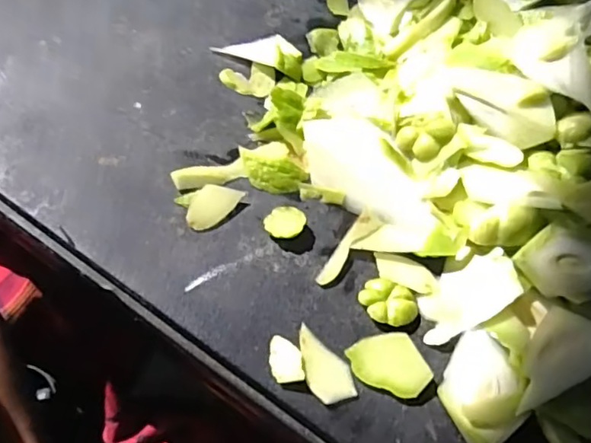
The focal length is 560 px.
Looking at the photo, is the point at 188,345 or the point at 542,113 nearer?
the point at 188,345

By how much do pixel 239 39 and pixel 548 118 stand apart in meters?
0.273

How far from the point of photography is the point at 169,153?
42.9 cm

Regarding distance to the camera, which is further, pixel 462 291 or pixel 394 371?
pixel 462 291

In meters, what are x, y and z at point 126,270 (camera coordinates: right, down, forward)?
(-0.112, 0.033, 0.370)

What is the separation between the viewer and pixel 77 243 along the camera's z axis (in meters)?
0.376

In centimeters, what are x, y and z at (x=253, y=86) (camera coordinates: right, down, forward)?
(-3.6, -11.6, 48.2)

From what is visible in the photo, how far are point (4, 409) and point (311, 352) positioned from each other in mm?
190

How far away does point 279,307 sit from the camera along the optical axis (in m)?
0.370

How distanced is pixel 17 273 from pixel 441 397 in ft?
1.087

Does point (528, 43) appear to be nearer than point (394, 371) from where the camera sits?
No

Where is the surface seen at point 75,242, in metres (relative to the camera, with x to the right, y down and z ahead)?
(-0.149, 0.014, 0.376)

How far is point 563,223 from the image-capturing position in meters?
0.399

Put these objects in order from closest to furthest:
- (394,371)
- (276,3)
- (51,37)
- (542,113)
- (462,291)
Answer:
(394,371)
(462,291)
(542,113)
(51,37)
(276,3)

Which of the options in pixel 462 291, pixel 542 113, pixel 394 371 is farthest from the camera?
pixel 542 113

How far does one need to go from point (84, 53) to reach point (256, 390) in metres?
0.323

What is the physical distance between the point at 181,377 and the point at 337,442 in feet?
0.599

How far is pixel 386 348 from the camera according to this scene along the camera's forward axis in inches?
13.95

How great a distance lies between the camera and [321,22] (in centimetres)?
54.9

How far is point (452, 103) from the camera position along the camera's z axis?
0.450 metres

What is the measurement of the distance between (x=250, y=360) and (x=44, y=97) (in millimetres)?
272

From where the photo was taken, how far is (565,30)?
1.475ft

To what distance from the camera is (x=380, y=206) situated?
420 millimetres
